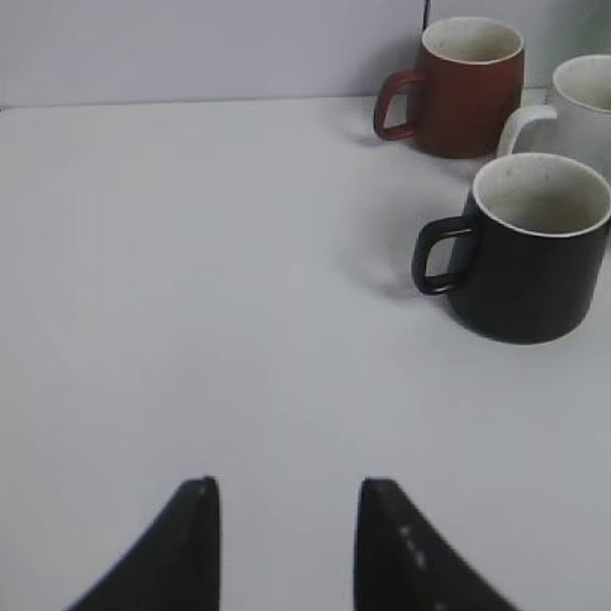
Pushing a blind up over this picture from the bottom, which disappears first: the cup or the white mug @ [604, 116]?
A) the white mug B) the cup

B

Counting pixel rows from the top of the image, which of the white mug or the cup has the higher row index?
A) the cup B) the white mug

A

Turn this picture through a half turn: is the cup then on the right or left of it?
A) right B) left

B

